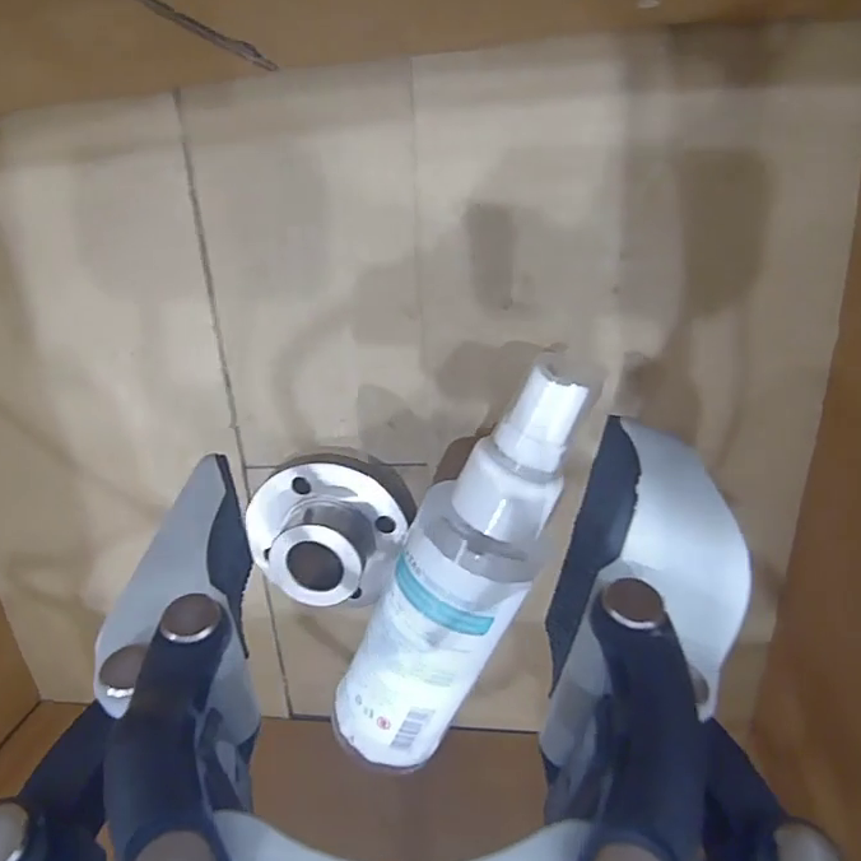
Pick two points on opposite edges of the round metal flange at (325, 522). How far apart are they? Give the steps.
True span ≈ 5.2 cm
Endpoints: (289, 598), (356, 459)
Apparent span = sqrt((356 - 289)^2 + (598 - 459)^2) = 154 px
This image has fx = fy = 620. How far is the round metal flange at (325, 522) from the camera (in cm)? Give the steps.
Depth = focal length * true span / apparent span = 620 * 5.2 / 154 = 20.9 cm
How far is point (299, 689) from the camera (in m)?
0.261
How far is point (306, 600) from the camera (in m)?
0.208
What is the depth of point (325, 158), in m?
0.174
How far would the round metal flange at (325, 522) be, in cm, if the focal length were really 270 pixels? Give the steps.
Depth = focal length * true span / apparent span = 270 * 5.2 / 154 = 9.1 cm
